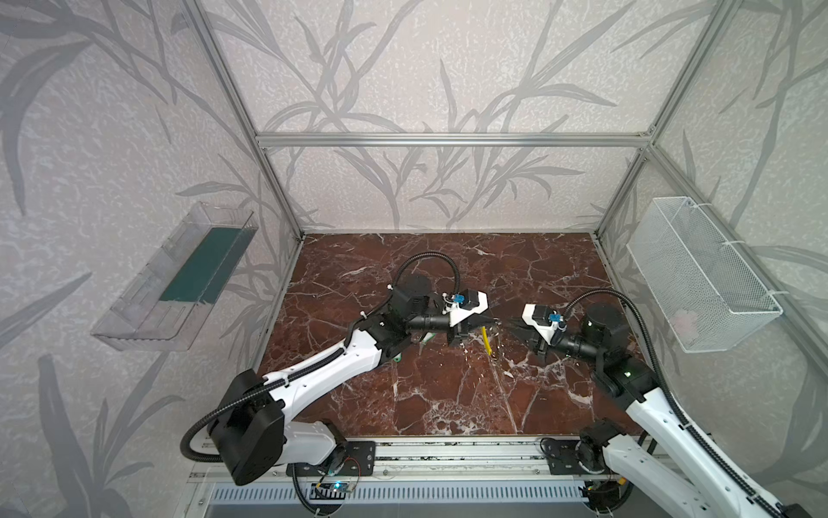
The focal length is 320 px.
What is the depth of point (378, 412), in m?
0.825
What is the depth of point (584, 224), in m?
1.271
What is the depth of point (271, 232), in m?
1.099
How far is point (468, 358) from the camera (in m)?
0.917
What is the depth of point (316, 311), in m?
1.019
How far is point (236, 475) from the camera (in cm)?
40.7
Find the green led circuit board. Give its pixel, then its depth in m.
(339, 487), 0.721 m
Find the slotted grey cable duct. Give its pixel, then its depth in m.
(217, 495), 0.712 m
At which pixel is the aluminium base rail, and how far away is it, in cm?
(503, 459), 76.9 cm
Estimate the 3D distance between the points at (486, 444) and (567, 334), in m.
0.377
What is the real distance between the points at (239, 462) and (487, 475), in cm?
55.8
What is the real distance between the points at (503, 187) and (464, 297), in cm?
67.8
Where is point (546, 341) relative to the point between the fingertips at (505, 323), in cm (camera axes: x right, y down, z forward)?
6.3, 1.9, -7.9
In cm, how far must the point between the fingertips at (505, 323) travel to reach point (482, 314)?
12.8
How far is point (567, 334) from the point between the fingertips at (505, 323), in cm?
13.0
